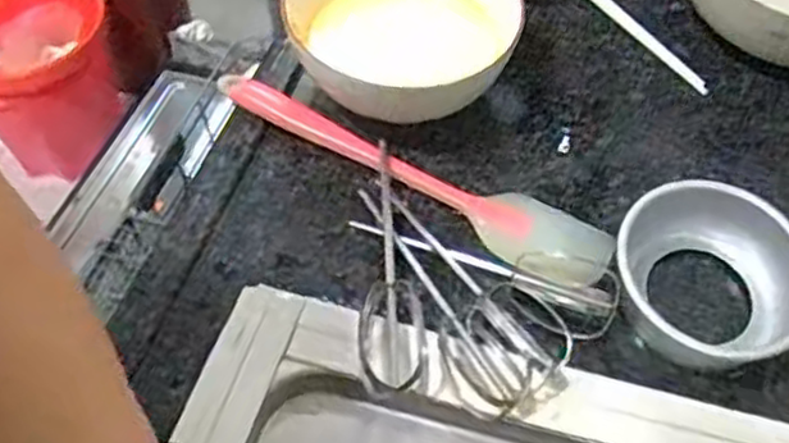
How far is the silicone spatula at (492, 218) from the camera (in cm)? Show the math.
Opposite edges: (219, 80), (605, 273)
Real size ≈ 27.5 cm
Size in the image = √((605 - 219)² + (273 - 80)²) = 432 px
Focal length ≈ 840 px
Distance from the camera = focal length · real size / size in the image = 840 · 27.5 / 432 = 53.5 cm
